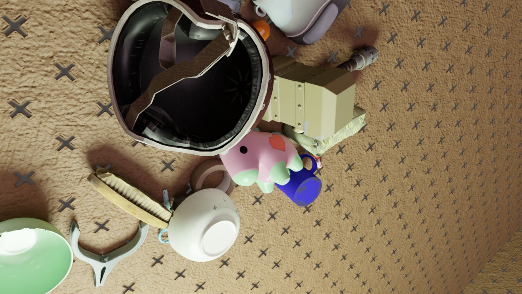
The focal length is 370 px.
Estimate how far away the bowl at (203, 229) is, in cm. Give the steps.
Opposite edges: (204, 189), (204, 262)
True size ~ 14.7 cm
Apparent size = 262 - 189 = 73 px
Distance = focal length * true size / apparent size = 370 * 14.7 / 73 = 74.5 cm
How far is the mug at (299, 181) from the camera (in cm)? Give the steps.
Opposite edges: (315, 159), (284, 193)
True size ~ 10.9 cm
Apparent size = sqrt((315 - 284)**2 + (193 - 159)**2) = 46 px
Distance = focal length * true size / apparent size = 370 * 10.9 / 46 = 87.7 cm
